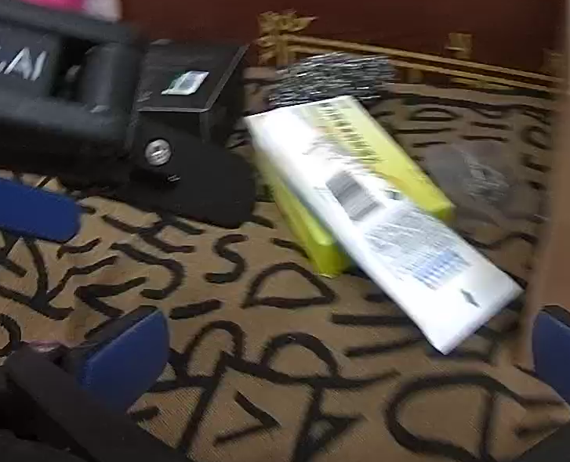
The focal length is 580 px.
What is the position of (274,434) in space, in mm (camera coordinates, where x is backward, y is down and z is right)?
(-194, 70, -5)

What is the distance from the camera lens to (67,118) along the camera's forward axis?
7.8 cm

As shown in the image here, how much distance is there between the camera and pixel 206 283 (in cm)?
25.7

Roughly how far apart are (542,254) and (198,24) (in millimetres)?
398

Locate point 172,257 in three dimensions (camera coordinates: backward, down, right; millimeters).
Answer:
(-272, 13, -53)

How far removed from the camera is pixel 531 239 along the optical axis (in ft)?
0.89

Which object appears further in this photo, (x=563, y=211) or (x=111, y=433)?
(x=563, y=211)

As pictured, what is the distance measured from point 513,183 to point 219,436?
205mm

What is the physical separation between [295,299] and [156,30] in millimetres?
363

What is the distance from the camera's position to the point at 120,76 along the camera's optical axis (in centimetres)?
8.0

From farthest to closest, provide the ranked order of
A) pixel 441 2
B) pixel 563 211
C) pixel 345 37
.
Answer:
pixel 345 37
pixel 441 2
pixel 563 211

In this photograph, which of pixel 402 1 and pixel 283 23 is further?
pixel 283 23

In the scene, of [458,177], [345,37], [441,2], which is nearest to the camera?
[458,177]

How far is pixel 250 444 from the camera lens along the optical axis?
19.0cm

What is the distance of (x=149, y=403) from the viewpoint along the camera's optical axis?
0.21 metres

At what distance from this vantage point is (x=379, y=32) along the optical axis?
0.43m

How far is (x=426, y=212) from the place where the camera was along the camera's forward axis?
240 millimetres

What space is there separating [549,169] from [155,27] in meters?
0.37

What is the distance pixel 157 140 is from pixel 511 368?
16.1 cm

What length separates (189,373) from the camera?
217mm

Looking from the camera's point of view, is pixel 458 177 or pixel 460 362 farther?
pixel 458 177

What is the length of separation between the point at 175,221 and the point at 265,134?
0.07m

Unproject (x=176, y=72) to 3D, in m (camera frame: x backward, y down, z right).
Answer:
(-0.337, -0.093, -0.066)
